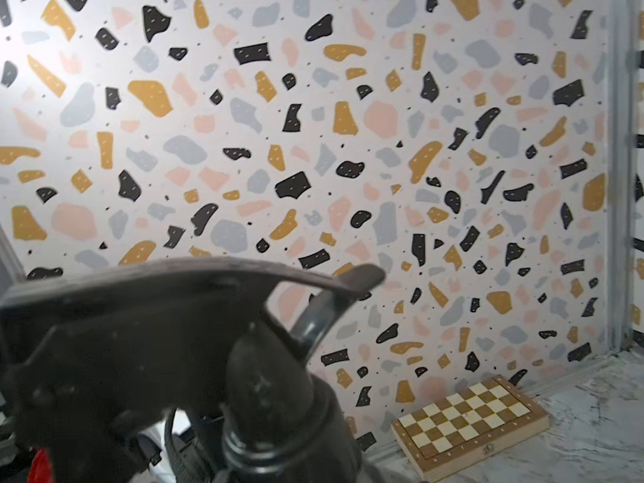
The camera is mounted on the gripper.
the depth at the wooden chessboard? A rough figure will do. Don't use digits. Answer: seventy-one centimetres
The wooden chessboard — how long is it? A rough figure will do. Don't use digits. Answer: twenty-five centimetres
